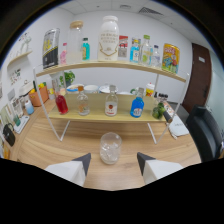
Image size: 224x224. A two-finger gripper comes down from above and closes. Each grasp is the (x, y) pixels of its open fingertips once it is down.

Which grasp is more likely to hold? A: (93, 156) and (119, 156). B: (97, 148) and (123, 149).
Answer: B

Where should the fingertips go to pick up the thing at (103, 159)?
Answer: [[97, 144], [124, 146]]

